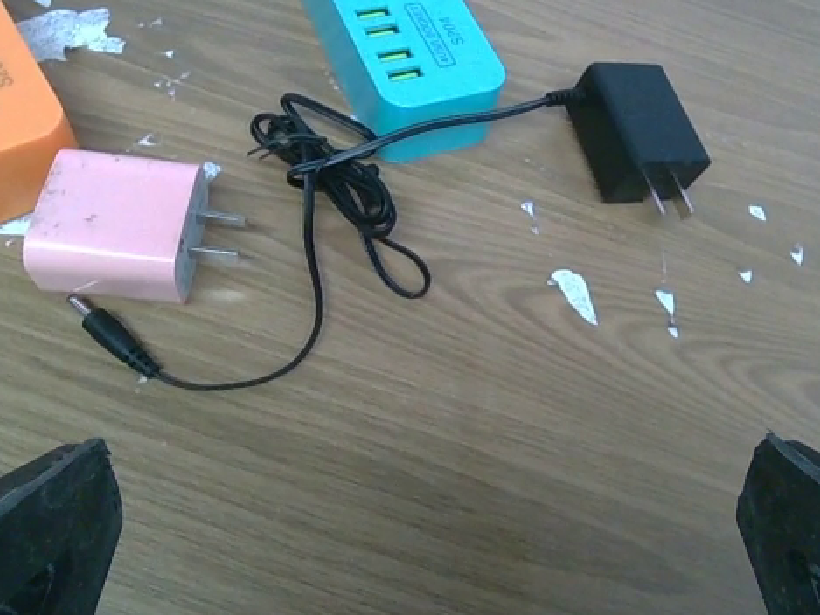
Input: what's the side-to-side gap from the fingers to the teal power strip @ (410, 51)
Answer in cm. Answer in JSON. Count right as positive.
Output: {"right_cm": -0.7}
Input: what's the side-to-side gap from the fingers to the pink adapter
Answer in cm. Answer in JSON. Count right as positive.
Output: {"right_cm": -9.0}
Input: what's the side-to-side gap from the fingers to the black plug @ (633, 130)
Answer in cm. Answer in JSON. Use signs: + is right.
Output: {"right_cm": 7.3}
